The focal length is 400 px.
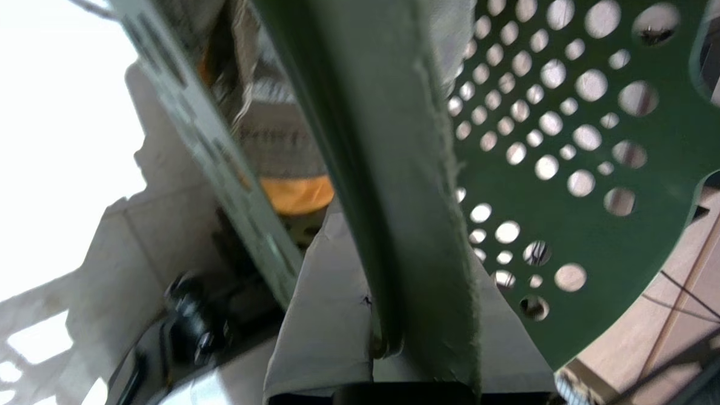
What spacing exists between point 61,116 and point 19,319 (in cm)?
26.7

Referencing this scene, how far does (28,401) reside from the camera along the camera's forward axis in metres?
0.526

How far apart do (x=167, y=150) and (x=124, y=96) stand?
79mm

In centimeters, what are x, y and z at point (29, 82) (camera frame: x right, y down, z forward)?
(-33.2, -12.1, 39.0)

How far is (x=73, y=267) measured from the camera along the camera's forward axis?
486 mm

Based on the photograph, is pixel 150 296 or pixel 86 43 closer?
pixel 86 43

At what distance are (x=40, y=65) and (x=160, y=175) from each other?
0.538 feet

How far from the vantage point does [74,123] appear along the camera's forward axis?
0.426 metres

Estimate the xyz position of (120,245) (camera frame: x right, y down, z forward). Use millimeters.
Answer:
(-314, 57, 507)

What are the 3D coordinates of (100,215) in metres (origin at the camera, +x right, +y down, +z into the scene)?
(-0.321, 0.016, 0.478)

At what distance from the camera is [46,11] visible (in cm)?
37.4

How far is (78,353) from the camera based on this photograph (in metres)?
0.531

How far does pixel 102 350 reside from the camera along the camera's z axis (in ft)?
1.796

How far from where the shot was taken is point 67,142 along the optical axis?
42.9 centimetres

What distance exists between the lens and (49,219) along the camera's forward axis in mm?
449

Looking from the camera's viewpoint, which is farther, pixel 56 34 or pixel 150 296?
pixel 150 296

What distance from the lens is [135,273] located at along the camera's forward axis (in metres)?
0.531

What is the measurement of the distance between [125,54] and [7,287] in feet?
1.016

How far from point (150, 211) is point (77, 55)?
196mm

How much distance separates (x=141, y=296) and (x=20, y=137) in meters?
0.251
